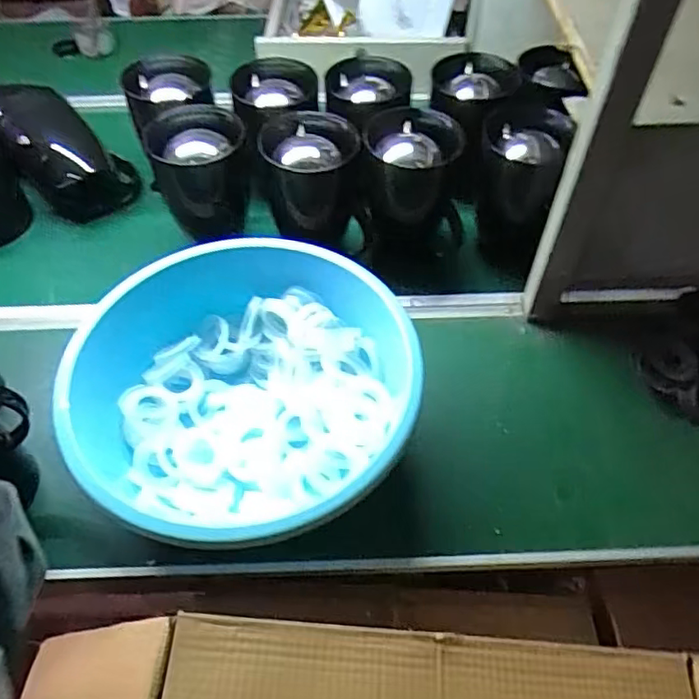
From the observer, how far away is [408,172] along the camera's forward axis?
2.604ft

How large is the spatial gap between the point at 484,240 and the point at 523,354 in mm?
220

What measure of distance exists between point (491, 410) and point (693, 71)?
42.4cm

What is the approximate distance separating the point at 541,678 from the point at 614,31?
0.56 meters

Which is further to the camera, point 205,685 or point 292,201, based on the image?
point 292,201

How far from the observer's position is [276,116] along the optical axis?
86.1 cm

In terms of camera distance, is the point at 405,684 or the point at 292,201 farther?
the point at 292,201

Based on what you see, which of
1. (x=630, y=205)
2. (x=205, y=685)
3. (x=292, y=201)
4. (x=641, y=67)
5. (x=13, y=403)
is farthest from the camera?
(x=292, y=201)

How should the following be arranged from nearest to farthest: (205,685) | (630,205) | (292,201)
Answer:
(205,685) → (630,205) → (292,201)

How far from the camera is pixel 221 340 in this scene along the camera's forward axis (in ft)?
2.50

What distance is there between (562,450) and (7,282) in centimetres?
86.9

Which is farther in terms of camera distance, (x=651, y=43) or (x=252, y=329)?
(x=252, y=329)

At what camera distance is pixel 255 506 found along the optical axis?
0.63 m

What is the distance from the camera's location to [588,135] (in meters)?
0.62

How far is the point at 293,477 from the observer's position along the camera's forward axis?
66.6cm

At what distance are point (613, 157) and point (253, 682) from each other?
0.63 m

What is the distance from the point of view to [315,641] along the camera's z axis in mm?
492

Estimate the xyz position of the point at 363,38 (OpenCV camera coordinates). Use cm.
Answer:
(2.6, -58.8, 113.8)

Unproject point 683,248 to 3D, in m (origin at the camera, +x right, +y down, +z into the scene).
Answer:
(0.447, -0.135, 0.807)

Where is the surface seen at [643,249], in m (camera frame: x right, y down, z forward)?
(0.396, -0.134, 0.811)

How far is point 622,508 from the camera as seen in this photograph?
67.7 centimetres

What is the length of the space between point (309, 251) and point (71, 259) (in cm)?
47.0

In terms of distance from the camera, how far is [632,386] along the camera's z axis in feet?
2.46
